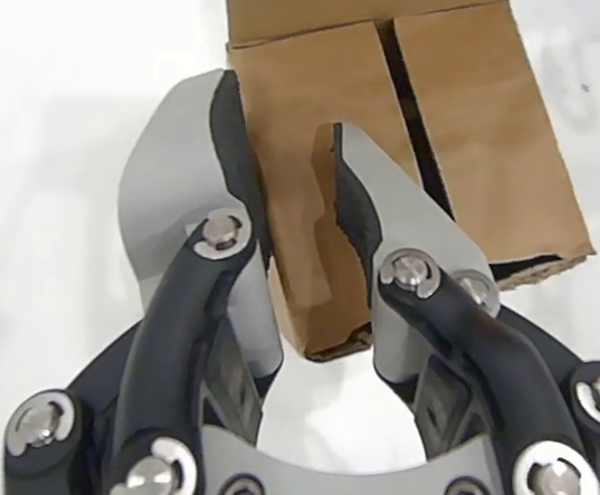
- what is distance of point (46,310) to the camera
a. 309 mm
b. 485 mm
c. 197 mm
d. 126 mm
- c. 197 mm
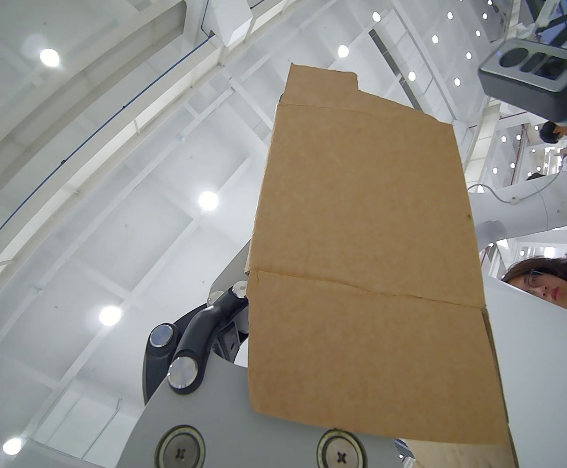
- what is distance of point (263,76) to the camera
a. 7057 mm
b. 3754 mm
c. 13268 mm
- b. 3754 mm
